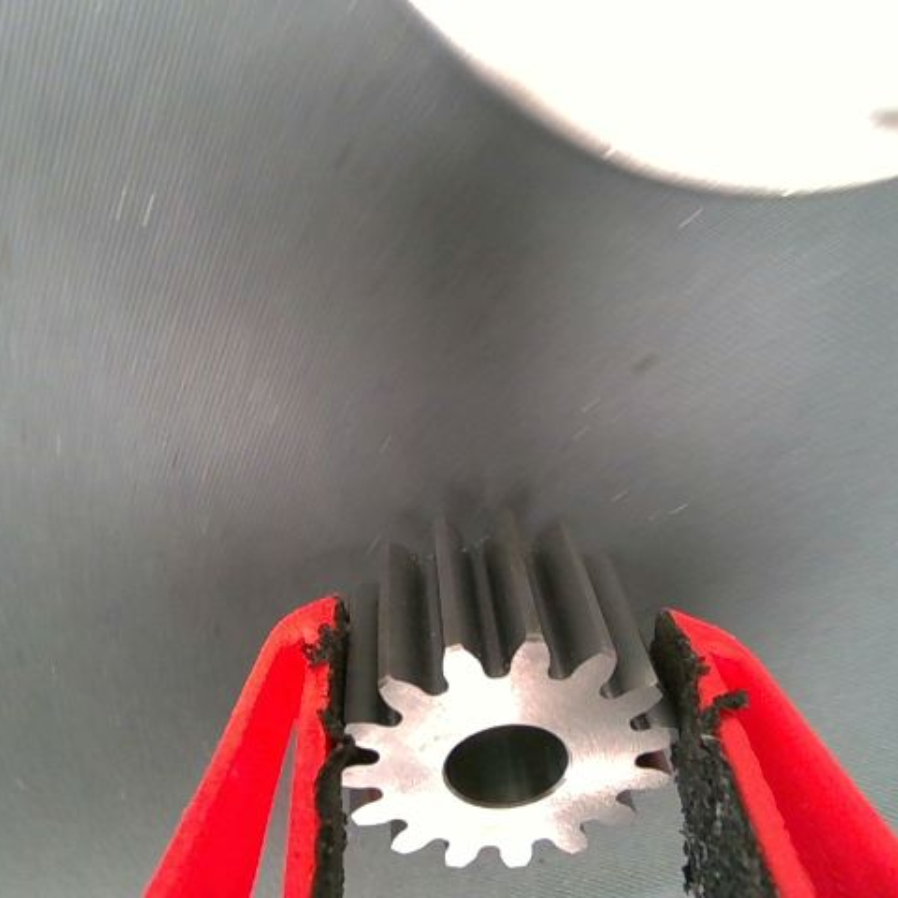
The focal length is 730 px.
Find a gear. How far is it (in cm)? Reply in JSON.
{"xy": [502, 719], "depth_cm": 8.2}
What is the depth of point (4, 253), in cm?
9.8
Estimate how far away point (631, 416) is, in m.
0.12
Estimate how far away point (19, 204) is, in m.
0.10
